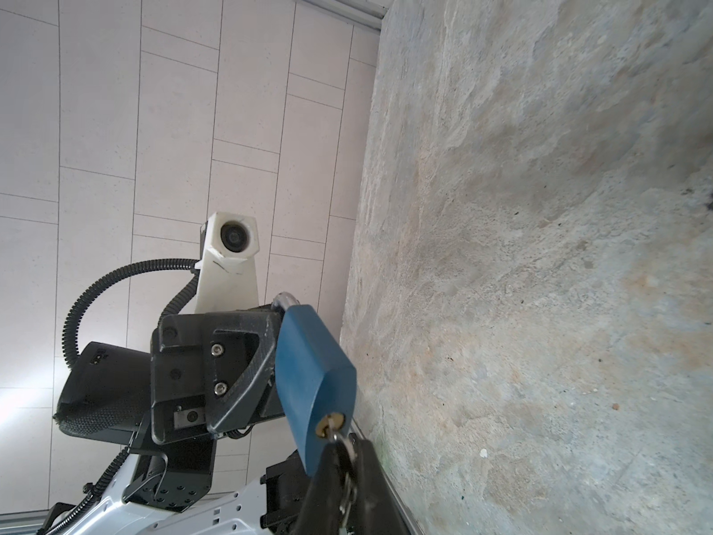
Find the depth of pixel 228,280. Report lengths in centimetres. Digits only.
22.1

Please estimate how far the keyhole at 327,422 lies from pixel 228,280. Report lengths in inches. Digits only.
6.2

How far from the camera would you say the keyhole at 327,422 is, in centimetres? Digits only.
9.5

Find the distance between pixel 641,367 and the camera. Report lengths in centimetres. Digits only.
17.1

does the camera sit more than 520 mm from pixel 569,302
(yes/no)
no

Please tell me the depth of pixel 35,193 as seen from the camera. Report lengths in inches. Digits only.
20.3

